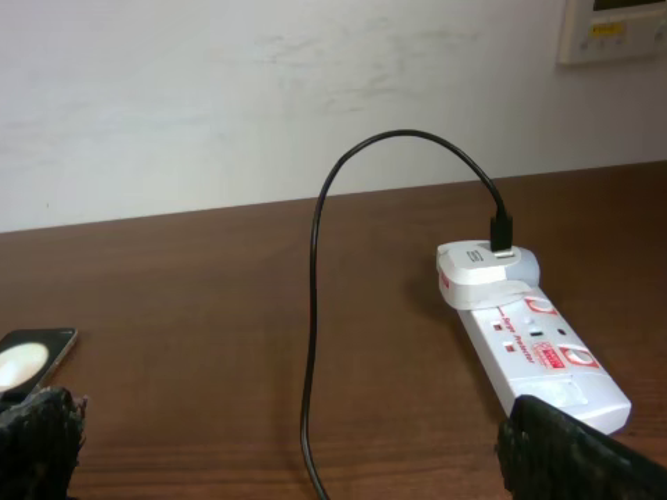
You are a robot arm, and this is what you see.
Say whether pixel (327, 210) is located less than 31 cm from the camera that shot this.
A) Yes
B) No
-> B
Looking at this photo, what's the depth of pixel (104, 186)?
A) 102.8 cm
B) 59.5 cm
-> B
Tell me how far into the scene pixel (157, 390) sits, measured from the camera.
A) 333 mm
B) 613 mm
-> A
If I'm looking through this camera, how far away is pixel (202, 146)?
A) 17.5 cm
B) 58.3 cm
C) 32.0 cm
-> B
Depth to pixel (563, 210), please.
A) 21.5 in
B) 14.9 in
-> A
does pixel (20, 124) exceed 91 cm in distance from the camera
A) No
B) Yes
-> A
